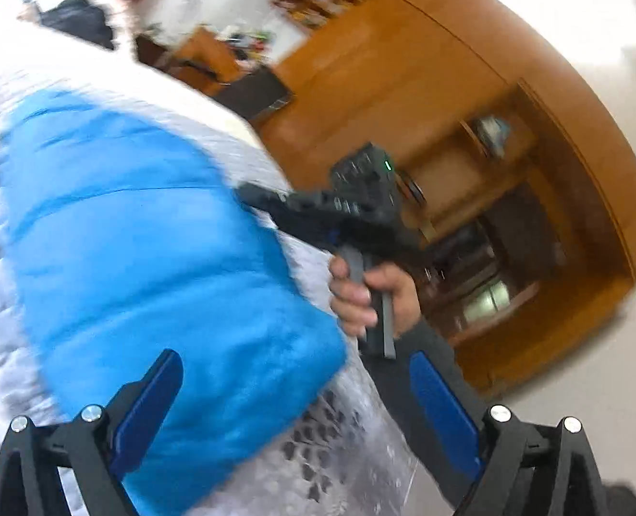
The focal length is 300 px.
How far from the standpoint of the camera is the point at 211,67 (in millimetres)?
1805

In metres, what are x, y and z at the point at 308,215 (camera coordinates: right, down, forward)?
(-0.007, -0.031, 0.215)

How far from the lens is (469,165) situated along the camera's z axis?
4.997ft

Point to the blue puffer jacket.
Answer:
(150, 270)

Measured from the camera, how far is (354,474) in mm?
300

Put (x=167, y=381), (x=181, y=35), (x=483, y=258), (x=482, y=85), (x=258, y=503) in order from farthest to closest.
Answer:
(x=483, y=258)
(x=181, y=35)
(x=482, y=85)
(x=258, y=503)
(x=167, y=381)

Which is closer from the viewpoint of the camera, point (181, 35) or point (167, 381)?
point (167, 381)

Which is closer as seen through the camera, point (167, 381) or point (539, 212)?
point (167, 381)

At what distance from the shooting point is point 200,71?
166.8 centimetres

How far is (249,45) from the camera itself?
232.4 cm

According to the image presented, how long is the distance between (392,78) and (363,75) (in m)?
0.168

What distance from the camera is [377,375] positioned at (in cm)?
24.2

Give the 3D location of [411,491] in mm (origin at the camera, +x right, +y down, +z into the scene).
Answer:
(184, 425, 396)

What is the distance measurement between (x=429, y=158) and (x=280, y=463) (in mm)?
1707

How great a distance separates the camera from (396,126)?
1416 millimetres

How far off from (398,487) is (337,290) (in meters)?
0.388

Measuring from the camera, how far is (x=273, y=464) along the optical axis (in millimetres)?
214

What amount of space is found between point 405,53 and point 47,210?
181.1 cm
